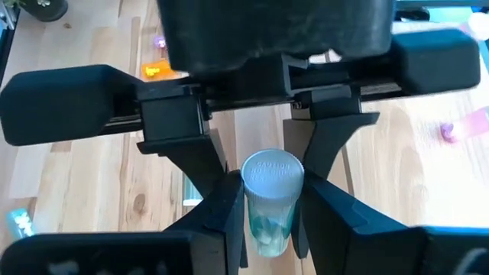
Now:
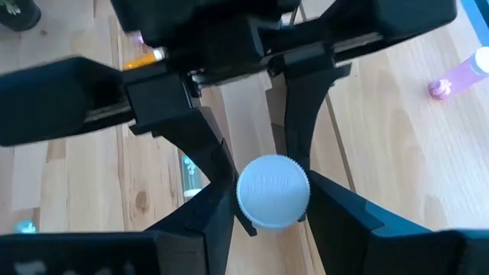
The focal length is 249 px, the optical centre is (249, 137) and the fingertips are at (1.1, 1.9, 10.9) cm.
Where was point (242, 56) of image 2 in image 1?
[269, 92]
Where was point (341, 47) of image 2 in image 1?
[366, 91]
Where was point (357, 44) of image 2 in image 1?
[382, 91]
